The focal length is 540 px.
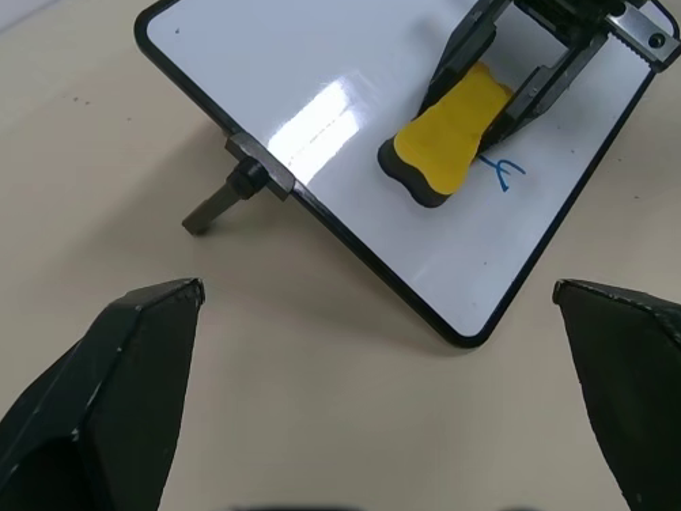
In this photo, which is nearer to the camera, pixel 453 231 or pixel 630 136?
pixel 453 231

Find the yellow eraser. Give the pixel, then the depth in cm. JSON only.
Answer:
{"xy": [453, 135], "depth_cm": 23.4}

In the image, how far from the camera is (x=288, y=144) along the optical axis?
226mm

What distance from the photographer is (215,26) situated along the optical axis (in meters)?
0.228

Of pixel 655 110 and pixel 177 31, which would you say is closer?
pixel 177 31

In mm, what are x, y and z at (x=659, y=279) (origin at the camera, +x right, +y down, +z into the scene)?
(146, 11, 244)

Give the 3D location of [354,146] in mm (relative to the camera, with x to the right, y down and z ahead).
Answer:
(6, -49, 237)

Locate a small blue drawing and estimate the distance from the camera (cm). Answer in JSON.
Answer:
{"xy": [500, 170], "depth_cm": 26.1}

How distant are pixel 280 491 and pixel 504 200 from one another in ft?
0.540

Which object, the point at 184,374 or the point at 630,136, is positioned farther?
the point at 630,136

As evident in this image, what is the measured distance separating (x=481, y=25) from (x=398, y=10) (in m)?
0.052

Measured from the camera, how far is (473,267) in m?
0.242

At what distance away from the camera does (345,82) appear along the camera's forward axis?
0.800ft

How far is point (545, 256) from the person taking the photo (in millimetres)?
260

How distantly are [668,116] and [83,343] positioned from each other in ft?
1.101

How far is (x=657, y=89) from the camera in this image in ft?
1.046

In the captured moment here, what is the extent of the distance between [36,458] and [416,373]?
7.51 inches

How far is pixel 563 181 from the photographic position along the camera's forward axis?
0.274 metres

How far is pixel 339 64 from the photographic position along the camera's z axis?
0.245m
